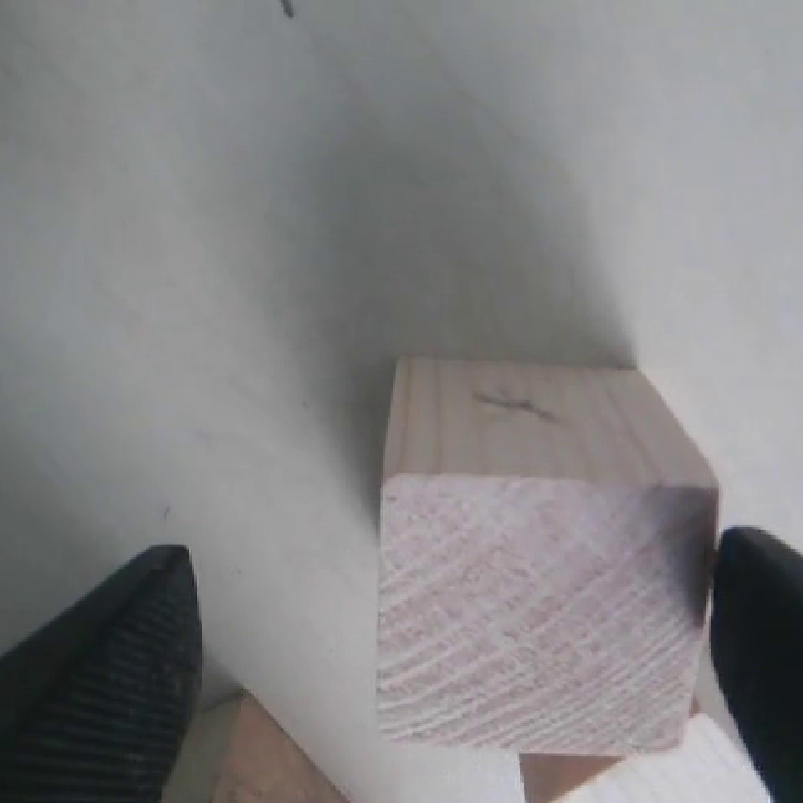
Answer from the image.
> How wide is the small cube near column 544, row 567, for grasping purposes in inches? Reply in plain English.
About 1.9 inches across.
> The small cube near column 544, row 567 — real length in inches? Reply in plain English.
Maybe 2.7 inches.
